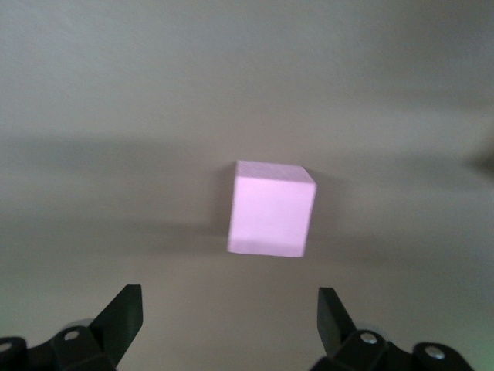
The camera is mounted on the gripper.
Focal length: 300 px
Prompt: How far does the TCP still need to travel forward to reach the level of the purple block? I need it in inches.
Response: 2.5 in

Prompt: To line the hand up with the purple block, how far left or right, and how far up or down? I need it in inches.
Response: right: 1.1 in and up: 2.1 in

